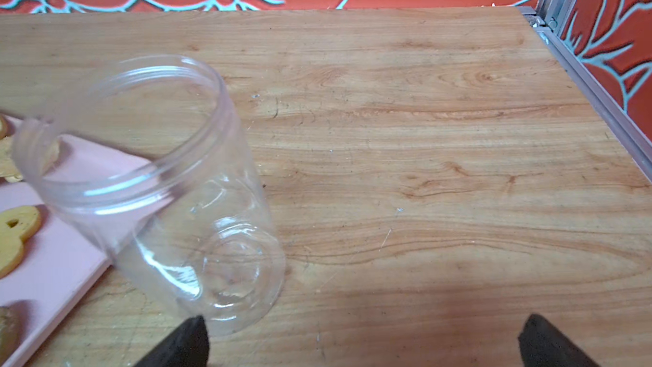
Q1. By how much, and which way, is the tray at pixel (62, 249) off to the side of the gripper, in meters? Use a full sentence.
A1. Measured left/right from the fingertips, the tray at pixel (62, 249) sits 0.188 meters left.

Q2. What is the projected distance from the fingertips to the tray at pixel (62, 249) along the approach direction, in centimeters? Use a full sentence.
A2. Ignoring sideways offset, the tray at pixel (62, 249) is ahead of the fingertips along the gripper's axis by 8.8 centimeters.

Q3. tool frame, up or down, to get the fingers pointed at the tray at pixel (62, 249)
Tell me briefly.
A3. It's down.

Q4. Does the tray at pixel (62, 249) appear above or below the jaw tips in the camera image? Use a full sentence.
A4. The tray at pixel (62, 249) appears above the jaw tips in the camera image.

